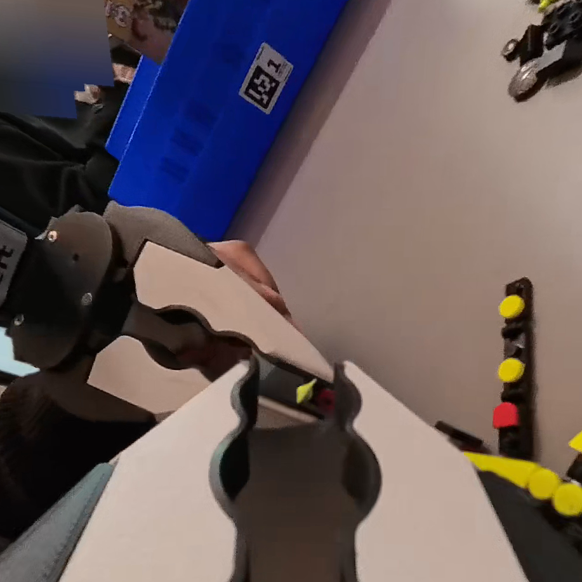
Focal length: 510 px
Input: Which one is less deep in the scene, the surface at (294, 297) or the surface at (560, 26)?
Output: surface at (560, 26)
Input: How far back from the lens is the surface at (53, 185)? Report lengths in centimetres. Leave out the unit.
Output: 103.2
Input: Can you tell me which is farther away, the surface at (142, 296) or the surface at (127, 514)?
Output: surface at (142, 296)
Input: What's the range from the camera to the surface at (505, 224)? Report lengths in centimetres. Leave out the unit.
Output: 21.0
